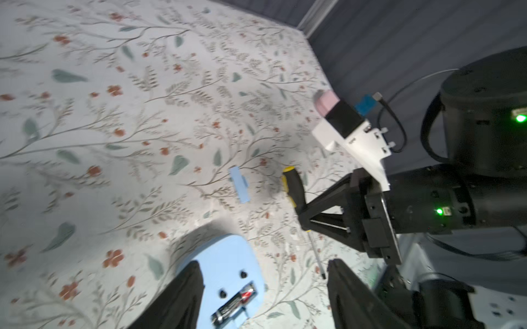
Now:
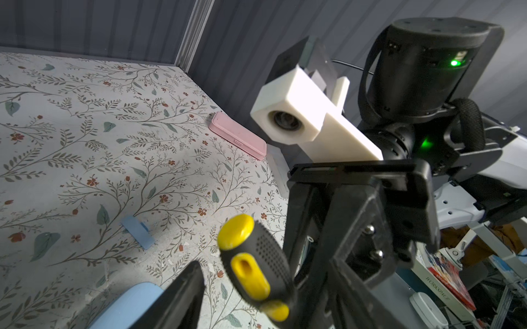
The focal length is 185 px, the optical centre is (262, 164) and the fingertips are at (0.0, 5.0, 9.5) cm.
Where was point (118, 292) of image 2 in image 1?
[216, 230]
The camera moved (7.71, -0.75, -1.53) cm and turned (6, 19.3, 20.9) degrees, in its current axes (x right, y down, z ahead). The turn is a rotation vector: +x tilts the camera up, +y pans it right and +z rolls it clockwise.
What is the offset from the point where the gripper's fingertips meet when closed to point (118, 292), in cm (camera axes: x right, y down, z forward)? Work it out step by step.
In image 1: (216, 230)
Lens distortion: small
Without the rotation = (216, 230) rotated by (-6, -19.3, -20.9) degrees = (176, 291)
Parallax in x = 176 - 118 = 58 px
Pixels from centre = 176 - 262 = -86 px
Depth = (focal length * move right - pixels from centre * move ahead) / parallax = (185 * 7.71 - (-86) * (-1.53)) / 58 = (1426.35 - 131.58) / 58 = 1294.77 / 58 = 22.3 cm
Right of the camera: about -17.5 cm
Down from the camera: about 14.4 cm
Offset = (right, down, depth) - fingertips = (-17.5, 14.4, 22.3) - (0.0, 5.0, 9.5) = (-17.5, 9.4, 12.8) cm
Between the fingers? no
